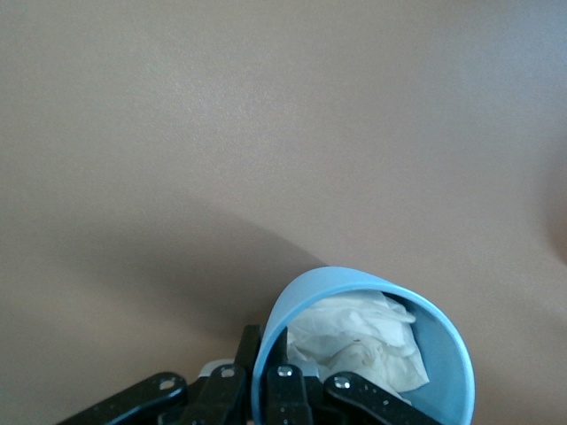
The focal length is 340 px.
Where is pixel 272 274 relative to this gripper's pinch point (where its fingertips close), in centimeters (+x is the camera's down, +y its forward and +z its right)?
(-2.5, 5.5, 0.1)

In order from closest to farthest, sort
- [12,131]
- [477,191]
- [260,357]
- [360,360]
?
[260,357]
[360,360]
[12,131]
[477,191]

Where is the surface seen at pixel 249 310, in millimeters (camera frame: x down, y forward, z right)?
(60, 219, -24)

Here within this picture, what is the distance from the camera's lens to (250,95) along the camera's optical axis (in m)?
0.21

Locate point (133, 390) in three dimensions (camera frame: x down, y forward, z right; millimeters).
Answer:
(55, 107, -48)

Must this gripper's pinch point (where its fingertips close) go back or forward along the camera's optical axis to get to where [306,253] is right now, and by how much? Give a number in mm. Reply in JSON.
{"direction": "forward", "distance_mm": 56}

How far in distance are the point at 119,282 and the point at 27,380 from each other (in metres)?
0.08

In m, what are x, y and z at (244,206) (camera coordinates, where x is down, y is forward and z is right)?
(-0.006, 0.213, -0.026)

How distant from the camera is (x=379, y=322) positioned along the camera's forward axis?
0.15 metres

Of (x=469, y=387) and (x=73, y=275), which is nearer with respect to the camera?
(x=469, y=387)

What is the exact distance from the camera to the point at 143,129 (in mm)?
203

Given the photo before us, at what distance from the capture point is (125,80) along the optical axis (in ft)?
0.65

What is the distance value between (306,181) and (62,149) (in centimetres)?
14.5

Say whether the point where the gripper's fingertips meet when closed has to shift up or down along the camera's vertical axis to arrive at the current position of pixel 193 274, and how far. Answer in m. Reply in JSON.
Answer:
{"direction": "up", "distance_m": 0.026}

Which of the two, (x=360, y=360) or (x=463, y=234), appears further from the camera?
(x=463, y=234)

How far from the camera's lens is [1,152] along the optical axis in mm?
194

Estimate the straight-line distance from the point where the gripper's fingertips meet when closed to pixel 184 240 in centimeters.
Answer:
8.4

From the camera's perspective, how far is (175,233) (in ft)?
0.69

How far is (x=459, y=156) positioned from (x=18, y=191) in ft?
0.90

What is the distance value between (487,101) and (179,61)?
0.655 ft

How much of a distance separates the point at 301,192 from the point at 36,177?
0.511 ft

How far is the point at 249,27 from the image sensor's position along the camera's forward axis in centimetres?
20.5

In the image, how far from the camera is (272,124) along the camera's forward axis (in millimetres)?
212

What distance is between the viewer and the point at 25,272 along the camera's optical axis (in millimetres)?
201

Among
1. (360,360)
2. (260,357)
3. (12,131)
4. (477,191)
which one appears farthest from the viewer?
(477,191)

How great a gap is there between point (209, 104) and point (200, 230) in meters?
0.08

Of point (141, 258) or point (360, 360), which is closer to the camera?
point (360, 360)
